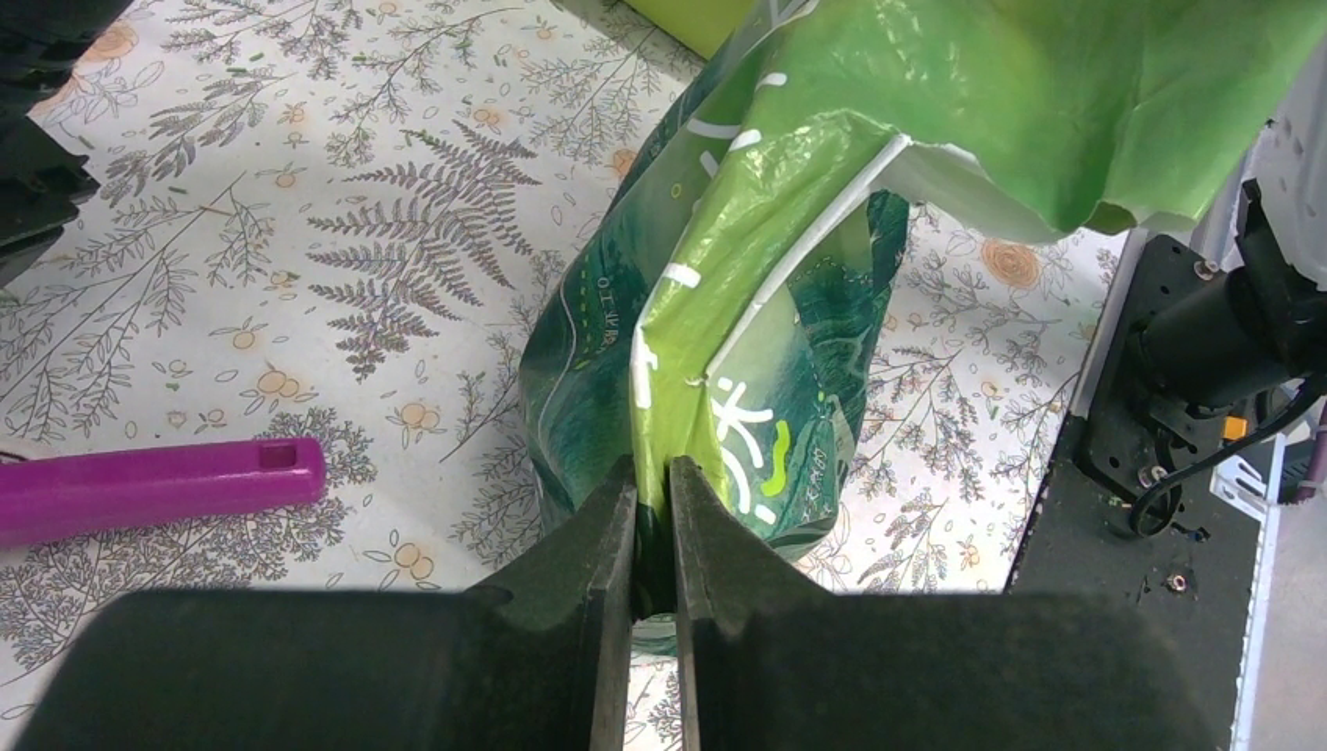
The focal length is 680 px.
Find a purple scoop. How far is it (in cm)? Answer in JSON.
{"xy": [154, 485], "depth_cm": 22.8}
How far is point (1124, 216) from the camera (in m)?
0.151
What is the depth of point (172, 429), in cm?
26.8
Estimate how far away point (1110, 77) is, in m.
0.155
